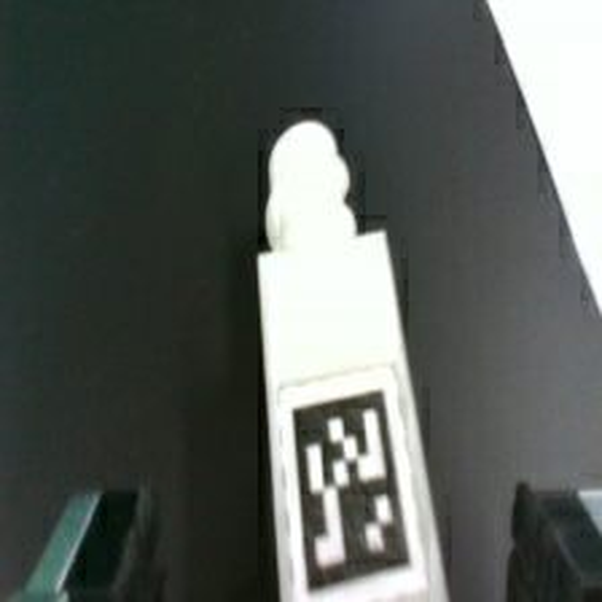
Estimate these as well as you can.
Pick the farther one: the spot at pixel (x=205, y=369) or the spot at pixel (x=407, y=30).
spot at pixel (x=407, y=30)
